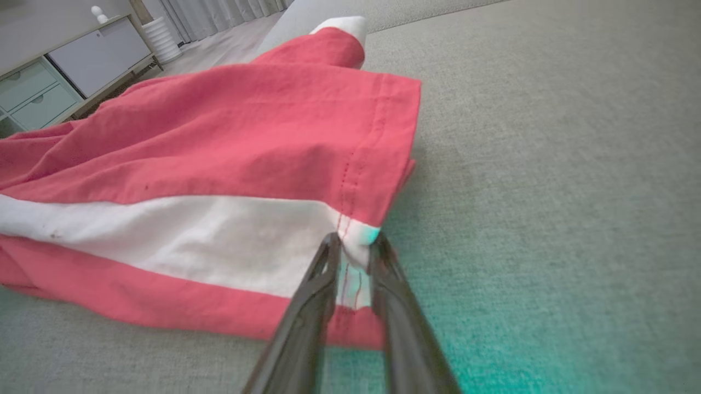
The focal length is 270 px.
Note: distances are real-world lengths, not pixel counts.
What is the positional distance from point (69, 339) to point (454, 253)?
19.4cm

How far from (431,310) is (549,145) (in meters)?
0.102

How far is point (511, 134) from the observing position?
0.141 m

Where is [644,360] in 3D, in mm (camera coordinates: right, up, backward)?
(90, -43, -76)

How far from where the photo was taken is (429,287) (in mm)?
105

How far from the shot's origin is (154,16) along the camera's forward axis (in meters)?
2.827

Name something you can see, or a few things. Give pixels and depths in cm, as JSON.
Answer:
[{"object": "garment", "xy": [219, 137], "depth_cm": 15.3}, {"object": "pale cabinet", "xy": [66, 61], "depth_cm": 169.7}]

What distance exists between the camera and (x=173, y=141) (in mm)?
157

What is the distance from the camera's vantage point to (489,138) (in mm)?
143

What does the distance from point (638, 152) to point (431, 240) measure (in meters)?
0.105

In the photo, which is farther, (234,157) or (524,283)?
(234,157)

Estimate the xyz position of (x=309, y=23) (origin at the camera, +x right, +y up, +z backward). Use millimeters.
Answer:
(-83, 398, -540)

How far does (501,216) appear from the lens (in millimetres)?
115

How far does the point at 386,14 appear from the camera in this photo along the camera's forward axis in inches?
18.52

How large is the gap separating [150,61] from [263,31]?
1126 millimetres

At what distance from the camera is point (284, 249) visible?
0.117m

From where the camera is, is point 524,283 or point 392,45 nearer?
point 524,283
